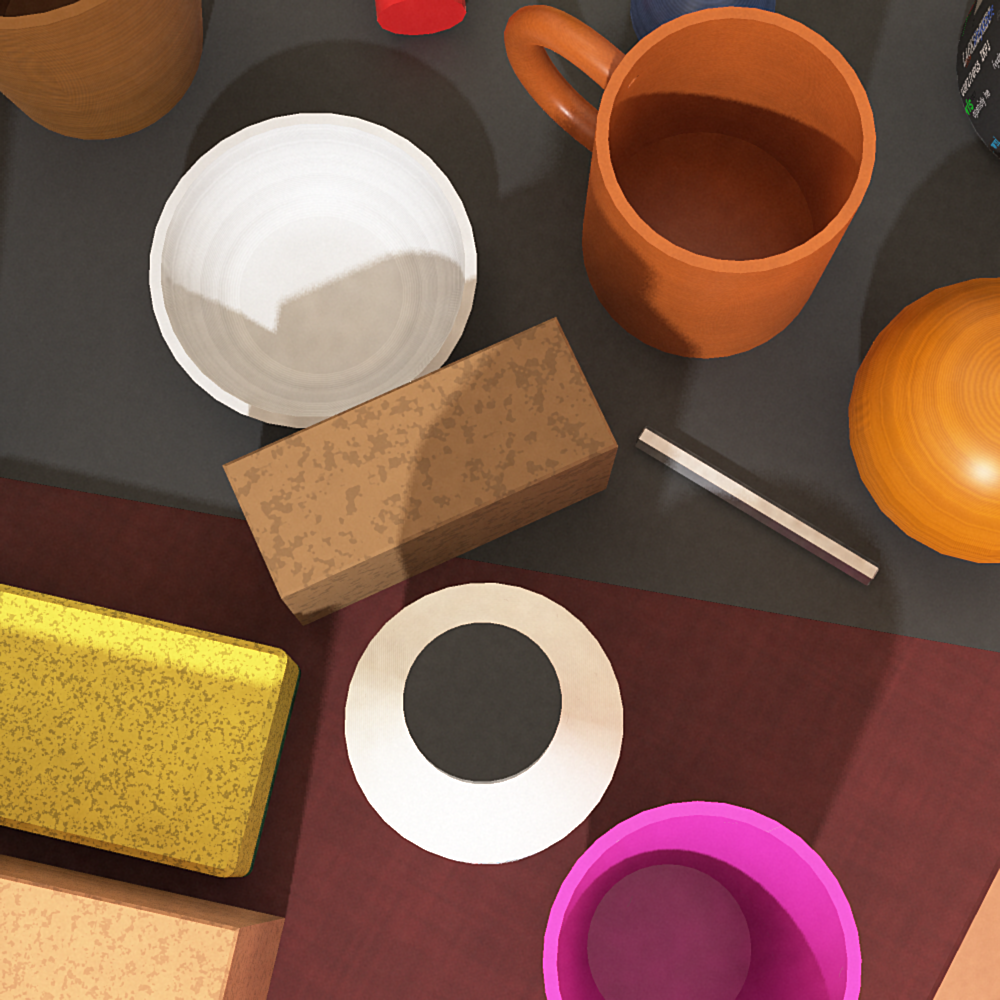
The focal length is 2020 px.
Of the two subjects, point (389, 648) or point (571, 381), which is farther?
point (571, 381)

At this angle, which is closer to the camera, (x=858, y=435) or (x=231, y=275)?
(x=858, y=435)

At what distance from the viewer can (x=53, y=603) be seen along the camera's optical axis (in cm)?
50.8

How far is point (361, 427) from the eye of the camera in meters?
0.497

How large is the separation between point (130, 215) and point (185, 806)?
17.2cm

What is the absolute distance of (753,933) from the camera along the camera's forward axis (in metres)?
0.524

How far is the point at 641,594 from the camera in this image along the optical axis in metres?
0.548

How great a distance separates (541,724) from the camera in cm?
37.9

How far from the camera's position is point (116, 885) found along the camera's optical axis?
505 mm

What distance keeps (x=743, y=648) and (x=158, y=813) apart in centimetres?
16.2

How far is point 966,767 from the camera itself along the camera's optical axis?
54.0 cm

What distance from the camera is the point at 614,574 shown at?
0.549 metres

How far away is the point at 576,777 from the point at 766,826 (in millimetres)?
57

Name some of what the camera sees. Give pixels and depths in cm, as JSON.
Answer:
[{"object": "bowl", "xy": [311, 267], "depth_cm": 56.0}, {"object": "mug", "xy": [706, 167], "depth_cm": 56.6}]

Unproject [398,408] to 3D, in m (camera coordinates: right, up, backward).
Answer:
(-0.025, 0.023, -0.498)

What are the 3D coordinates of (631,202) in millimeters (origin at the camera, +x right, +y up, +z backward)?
(37, 83, -564)

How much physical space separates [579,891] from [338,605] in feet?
0.387

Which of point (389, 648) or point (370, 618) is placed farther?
point (370, 618)
